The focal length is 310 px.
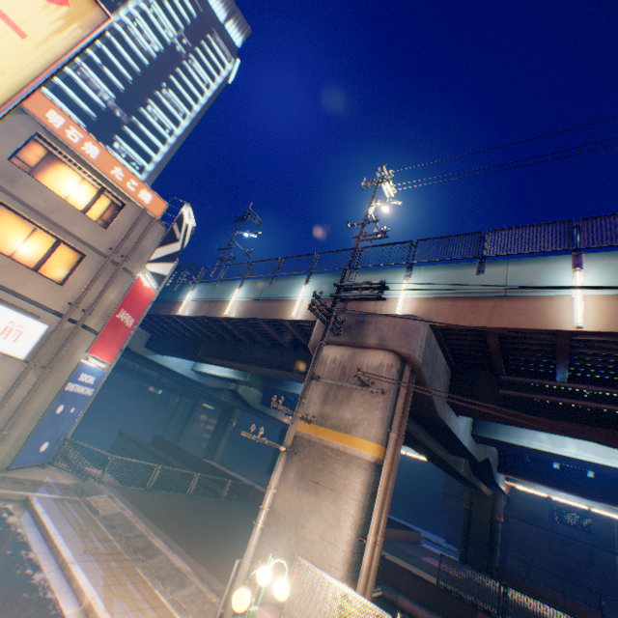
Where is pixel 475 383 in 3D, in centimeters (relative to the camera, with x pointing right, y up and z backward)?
(646, -290, -1199)

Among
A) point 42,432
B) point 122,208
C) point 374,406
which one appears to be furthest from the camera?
point 122,208

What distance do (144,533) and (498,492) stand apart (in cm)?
3333

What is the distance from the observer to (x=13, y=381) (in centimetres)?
1127

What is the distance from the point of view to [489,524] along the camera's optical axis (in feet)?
97.2

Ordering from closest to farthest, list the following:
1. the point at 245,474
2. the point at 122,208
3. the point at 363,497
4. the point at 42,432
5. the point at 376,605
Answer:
the point at 376,605, the point at 363,497, the point at 42,432, the point at 122,208, the point at 245,474

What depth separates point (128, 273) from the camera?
47.0ft

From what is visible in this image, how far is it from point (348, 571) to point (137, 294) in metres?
14.4

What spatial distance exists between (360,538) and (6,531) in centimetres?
947

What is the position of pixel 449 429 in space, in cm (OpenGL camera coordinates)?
(584, -499, -1284)

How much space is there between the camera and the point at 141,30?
41.2 metres

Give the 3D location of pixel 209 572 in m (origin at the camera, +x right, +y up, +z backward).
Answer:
(-3.01, -7.94, -9.32)

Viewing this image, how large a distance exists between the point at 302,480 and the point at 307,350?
871 centimetres

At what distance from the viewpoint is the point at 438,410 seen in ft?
37.6

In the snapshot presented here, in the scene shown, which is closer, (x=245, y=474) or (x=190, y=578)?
(x=190, y=578)

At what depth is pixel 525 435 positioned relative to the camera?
1466cm

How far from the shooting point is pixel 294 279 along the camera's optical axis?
15.8 metres

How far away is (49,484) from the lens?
1179 cm

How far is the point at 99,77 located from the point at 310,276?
4299cm

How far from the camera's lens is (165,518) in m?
12.3

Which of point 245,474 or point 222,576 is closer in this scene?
point 222,576

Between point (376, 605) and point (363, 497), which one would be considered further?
point (363, 497)

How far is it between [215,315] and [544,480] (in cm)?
2518
